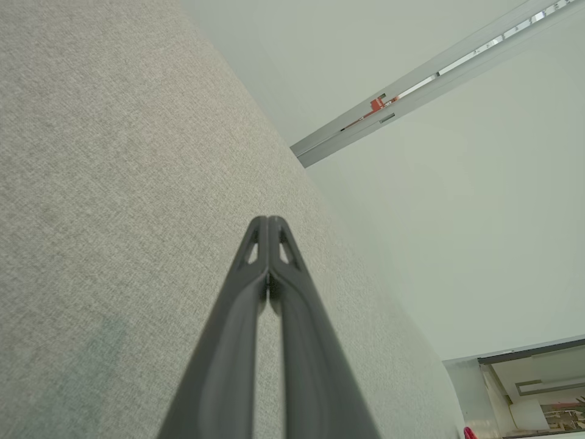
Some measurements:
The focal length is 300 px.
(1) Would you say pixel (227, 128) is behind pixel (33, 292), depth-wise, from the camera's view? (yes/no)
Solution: yes
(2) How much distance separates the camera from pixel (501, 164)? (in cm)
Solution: 71.0 cm
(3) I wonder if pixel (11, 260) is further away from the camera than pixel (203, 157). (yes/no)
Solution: no
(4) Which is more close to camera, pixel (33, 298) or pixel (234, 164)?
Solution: pixel (33, 298)
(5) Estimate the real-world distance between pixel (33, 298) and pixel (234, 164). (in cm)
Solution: 19.6 cm
